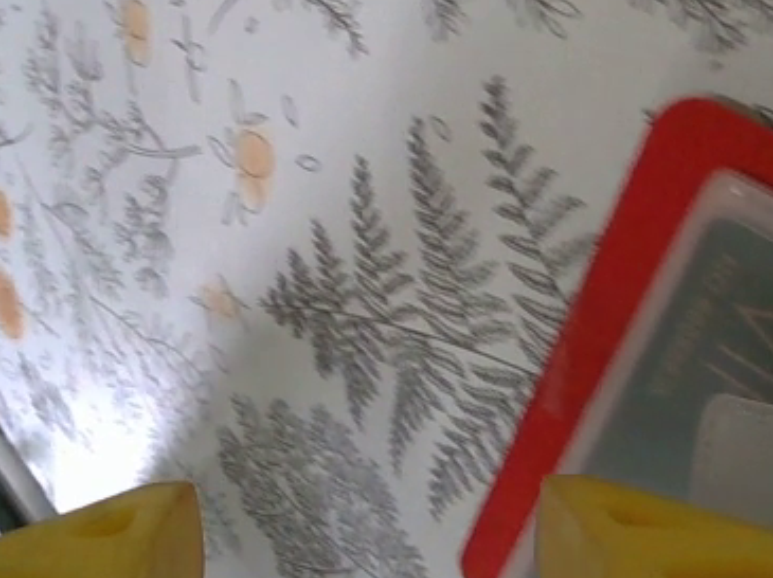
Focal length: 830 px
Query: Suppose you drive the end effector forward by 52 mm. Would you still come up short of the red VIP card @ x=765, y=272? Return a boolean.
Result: false
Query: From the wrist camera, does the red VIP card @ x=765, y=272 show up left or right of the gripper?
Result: right
